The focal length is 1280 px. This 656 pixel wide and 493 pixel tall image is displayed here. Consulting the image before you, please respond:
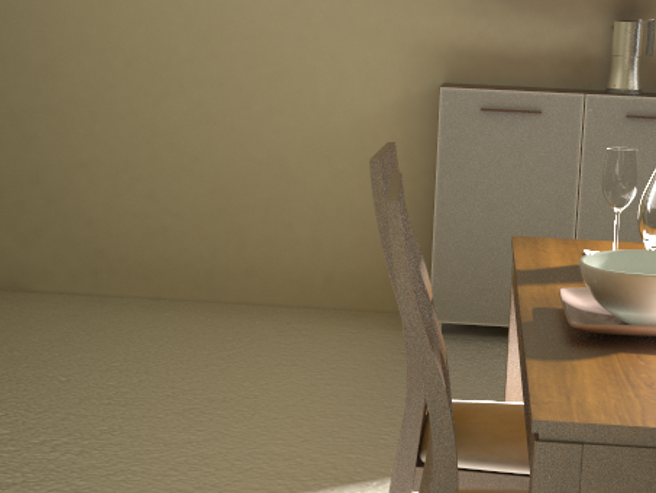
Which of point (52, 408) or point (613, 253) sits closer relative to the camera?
point (613, 253)

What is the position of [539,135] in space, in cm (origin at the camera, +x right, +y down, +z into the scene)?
(85, -44, 511)

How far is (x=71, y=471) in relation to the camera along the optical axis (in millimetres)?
3602

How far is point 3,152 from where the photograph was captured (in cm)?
575

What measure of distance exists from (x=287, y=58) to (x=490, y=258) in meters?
1.23

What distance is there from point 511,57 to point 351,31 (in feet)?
2.27

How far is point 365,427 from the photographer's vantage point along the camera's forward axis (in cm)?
406

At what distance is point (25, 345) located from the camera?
16.2 ft

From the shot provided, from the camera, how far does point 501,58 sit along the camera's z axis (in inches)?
213

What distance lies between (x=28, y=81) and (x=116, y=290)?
0.99 m

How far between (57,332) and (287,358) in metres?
0.96

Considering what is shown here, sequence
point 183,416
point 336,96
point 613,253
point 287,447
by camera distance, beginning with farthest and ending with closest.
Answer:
point 336,96 > point 183,416 > point 287,447 > point 613,253

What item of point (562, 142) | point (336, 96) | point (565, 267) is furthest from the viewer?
point (336, 96)

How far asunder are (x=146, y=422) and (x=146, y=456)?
0.31 metres

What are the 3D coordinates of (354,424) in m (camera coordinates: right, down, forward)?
(0.08, 0.56, 4.09)

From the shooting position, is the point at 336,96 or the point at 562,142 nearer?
the point at 562,142

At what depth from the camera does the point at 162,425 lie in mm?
4024

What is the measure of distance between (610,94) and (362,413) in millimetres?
1760

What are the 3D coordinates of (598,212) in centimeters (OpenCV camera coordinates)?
(109, -14, 513)

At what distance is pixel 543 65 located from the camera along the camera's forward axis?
540 centimetres

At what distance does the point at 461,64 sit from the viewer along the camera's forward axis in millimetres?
5439

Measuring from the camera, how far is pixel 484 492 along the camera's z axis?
2198 mm

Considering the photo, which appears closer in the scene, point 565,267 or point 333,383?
point 565,267
